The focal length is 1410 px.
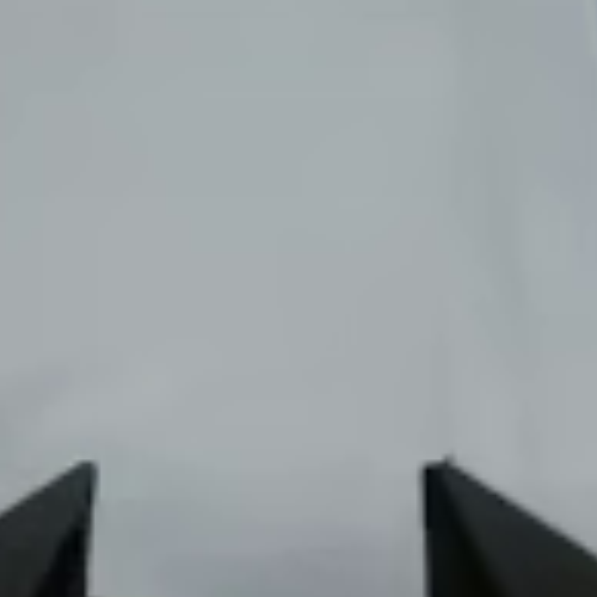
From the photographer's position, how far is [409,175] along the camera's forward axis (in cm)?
24.8

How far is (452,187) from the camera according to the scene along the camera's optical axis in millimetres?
246

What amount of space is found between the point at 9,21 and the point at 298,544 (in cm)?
12.8

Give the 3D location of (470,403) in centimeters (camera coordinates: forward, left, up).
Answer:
(27.1, -3.3, -2.0)

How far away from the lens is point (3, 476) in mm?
334

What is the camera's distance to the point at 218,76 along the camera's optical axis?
0.822 feet

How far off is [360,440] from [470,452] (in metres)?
0.02

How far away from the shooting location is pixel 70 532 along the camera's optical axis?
172mm

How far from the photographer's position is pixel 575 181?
23.7cm

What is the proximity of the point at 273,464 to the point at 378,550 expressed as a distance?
0.095 ft

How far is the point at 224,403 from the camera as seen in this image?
0.29 metres

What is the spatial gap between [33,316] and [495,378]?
10.0cm

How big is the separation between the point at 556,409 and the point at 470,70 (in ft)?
0.23

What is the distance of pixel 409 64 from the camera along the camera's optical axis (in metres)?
0.23

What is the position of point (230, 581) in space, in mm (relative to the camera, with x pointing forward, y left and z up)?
(325, 16, -65)

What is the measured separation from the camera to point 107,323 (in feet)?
0.97

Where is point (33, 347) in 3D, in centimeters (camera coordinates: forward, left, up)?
(30.6, 5.8, -1.1)

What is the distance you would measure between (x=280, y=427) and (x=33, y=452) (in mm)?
66
